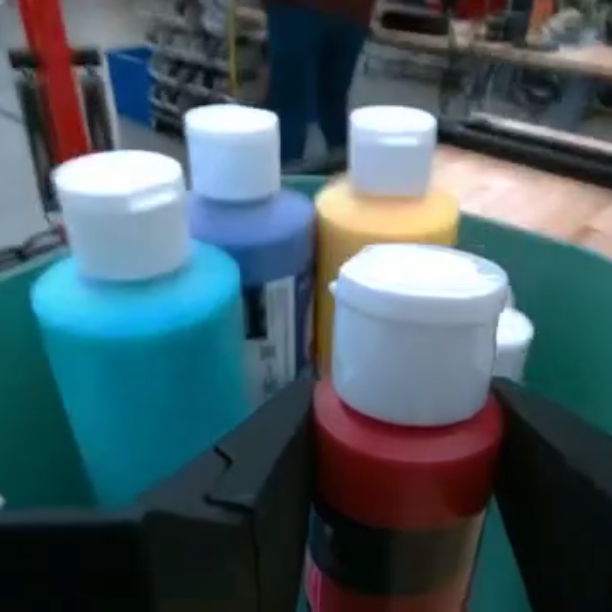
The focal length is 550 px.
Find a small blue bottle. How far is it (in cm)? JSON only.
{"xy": [138, 298], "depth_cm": 12.7}
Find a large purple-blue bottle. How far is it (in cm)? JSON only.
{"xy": [252, 218], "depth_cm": 16.8}
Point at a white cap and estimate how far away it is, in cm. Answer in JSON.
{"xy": [119, 187], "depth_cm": 11.6}
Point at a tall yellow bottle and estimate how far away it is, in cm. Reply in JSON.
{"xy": [379, 204], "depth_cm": 17.7}
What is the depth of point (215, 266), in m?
0.14
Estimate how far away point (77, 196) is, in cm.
11.4
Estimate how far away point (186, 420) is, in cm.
13.7
